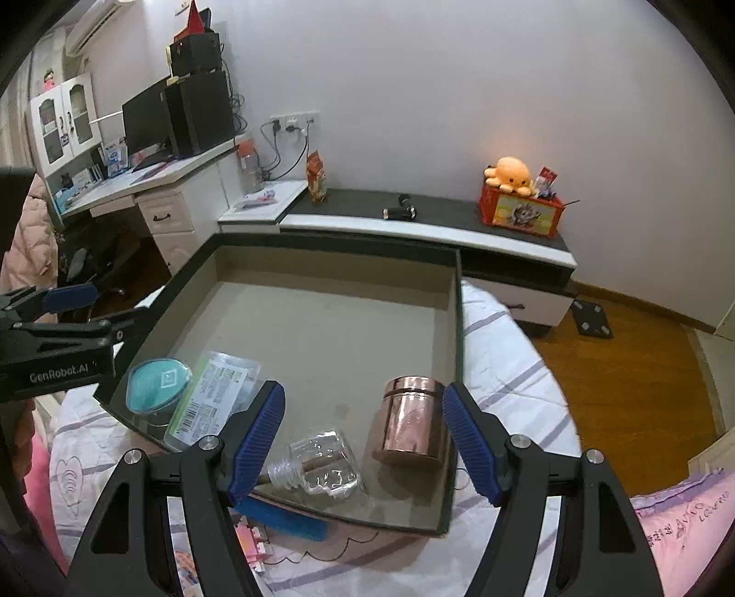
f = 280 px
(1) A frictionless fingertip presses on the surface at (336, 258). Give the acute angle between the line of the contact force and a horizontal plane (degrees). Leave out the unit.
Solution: 10
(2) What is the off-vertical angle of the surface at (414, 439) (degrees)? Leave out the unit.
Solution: 84
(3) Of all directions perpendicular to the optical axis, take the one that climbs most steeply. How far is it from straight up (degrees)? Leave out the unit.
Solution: 45
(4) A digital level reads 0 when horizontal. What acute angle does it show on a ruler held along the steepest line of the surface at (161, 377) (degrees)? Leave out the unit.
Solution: 2
